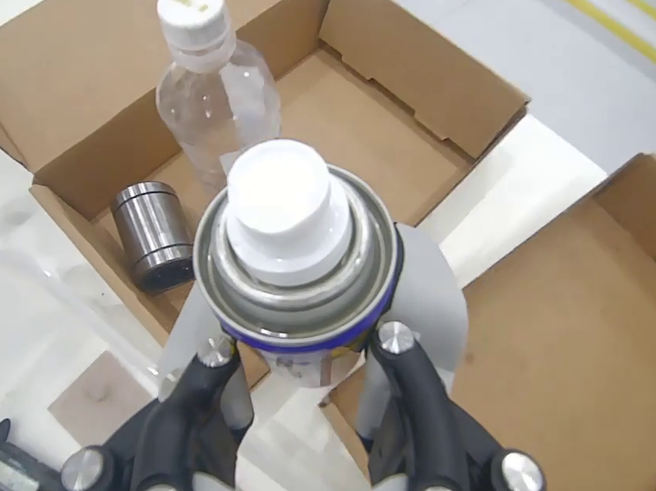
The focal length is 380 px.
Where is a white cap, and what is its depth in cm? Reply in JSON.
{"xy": [288, 227], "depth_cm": 6.1}
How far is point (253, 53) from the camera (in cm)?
19.4
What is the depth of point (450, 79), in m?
0.308
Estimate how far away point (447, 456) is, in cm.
6.5
